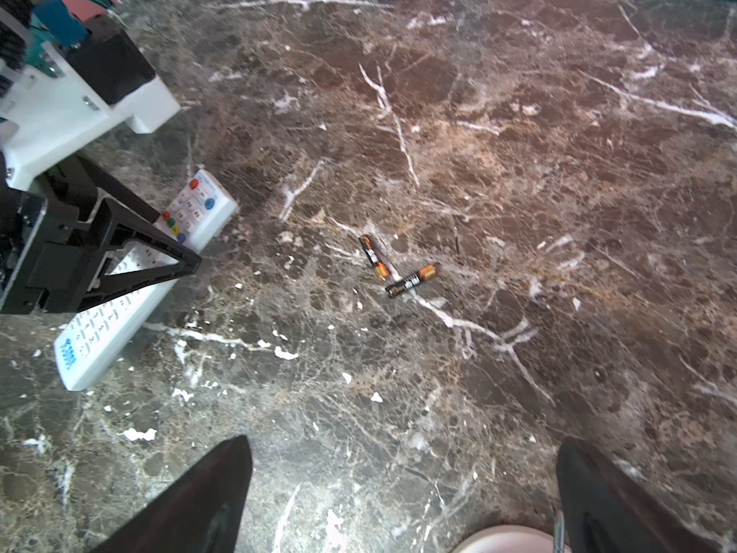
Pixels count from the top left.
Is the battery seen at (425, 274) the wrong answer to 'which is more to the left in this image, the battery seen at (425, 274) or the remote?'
yes
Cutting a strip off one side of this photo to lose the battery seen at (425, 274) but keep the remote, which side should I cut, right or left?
right
